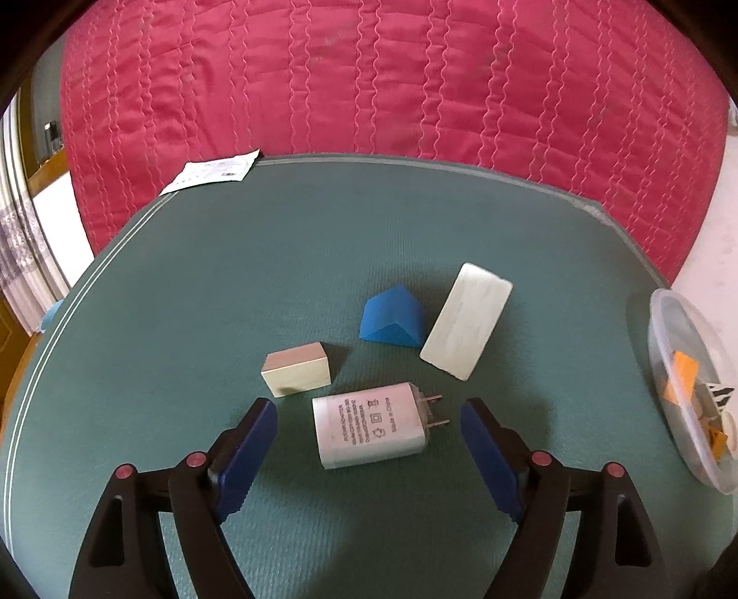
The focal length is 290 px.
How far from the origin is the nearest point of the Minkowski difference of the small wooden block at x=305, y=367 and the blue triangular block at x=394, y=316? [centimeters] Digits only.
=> 2.7
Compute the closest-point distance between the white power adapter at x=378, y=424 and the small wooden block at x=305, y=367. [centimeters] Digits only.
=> 1.7
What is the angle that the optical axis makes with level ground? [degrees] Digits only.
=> 45
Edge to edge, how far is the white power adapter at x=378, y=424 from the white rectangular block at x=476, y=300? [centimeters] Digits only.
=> 3.2
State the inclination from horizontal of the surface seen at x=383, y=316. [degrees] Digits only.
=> 43
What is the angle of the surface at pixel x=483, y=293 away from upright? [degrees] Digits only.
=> 46
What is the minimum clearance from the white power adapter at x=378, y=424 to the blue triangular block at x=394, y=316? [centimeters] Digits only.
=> 3.6
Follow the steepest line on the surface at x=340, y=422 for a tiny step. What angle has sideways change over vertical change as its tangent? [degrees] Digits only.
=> 89
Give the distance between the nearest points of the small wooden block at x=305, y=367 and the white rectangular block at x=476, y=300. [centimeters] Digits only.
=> 5.0
